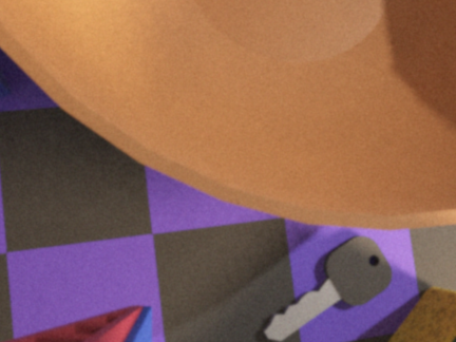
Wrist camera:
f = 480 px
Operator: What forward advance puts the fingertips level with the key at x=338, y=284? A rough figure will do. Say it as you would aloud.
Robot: two inches
